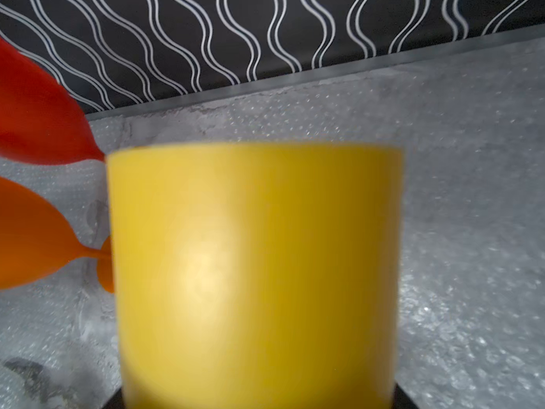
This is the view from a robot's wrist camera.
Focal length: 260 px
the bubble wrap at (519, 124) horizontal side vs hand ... right
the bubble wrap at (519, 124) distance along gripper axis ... 155 millimeters
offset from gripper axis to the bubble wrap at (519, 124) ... right: 196 millimeters, then up: 61 millimeters
